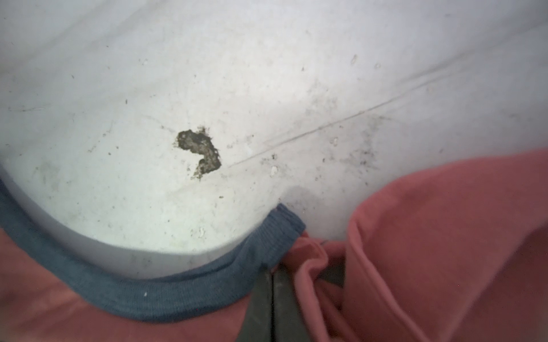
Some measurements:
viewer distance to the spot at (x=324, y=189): 96 millimeters
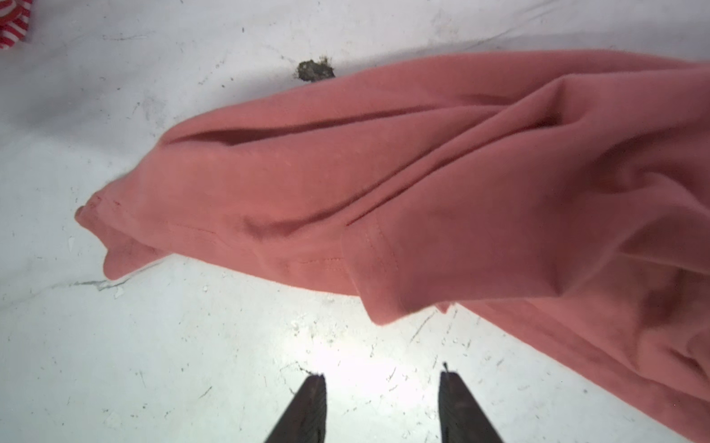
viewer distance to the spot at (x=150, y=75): 213 millimeters
